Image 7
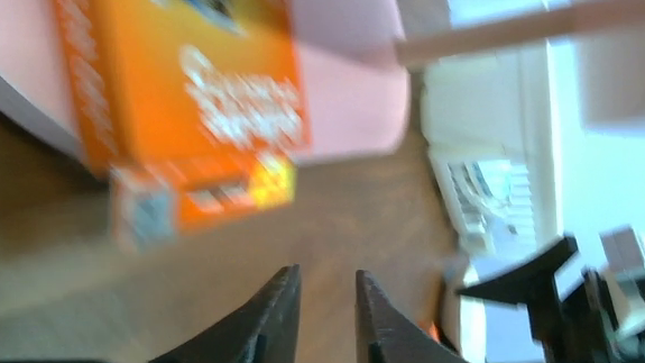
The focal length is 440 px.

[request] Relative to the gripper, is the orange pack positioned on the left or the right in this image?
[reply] left
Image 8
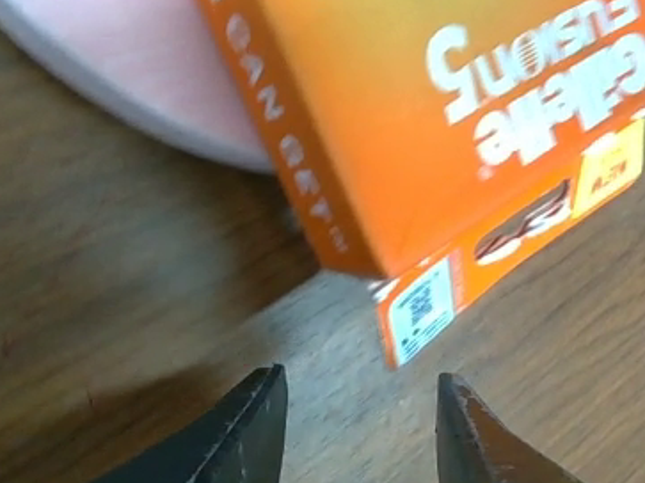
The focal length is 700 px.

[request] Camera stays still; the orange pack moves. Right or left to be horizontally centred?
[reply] left
